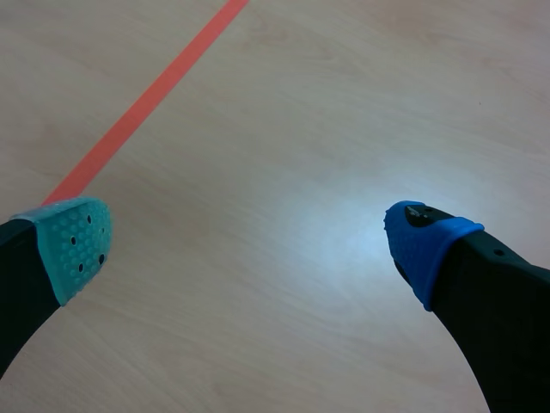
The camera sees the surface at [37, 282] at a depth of 8 cm.
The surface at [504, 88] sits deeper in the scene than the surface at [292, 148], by 6 cm.
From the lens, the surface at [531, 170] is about 34 cm away.
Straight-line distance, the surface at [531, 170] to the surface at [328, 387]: 30 cm.
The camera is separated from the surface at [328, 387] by 25 cm.
